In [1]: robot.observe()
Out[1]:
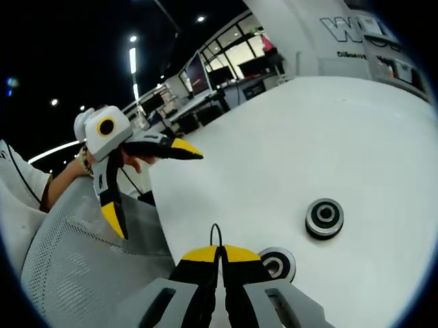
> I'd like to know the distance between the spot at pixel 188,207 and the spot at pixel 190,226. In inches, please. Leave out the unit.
1.6
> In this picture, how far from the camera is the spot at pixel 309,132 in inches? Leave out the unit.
9.8
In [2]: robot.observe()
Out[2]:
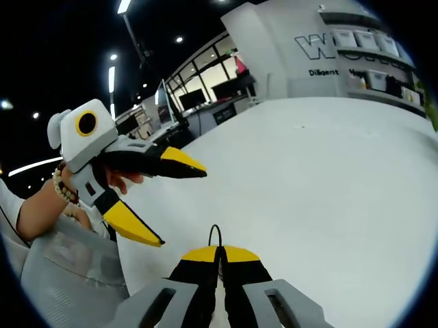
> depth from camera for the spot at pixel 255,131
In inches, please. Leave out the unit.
18.9
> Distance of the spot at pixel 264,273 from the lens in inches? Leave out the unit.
2.4
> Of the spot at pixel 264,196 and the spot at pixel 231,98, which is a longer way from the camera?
spot at pixel 231,98
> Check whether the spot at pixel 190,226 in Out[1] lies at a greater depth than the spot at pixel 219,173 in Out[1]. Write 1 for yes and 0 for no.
0
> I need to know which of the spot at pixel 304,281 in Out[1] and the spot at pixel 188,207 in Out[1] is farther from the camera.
spot at pixel 188,207 in Out[1]
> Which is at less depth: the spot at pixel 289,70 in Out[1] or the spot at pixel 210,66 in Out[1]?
spot at pixel 289,70 in Out[1]
